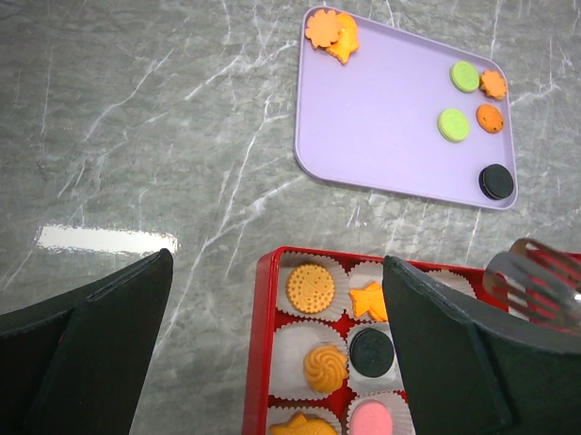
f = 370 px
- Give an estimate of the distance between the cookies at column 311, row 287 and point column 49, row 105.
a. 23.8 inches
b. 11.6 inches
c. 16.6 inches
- b.
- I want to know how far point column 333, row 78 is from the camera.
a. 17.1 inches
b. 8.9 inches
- a.
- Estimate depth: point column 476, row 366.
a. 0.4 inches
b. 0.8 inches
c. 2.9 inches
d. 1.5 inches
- c.
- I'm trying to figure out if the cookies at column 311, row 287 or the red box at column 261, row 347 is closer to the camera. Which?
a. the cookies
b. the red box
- b.
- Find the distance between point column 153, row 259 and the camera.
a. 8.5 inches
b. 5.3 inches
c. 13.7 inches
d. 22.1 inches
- b.
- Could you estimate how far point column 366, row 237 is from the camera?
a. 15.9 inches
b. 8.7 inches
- a.
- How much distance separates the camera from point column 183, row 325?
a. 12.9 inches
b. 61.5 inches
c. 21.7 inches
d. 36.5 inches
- a.
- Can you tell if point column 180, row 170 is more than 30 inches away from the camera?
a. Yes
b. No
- b.
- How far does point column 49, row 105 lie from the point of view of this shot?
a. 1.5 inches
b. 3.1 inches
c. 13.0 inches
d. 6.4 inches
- c.
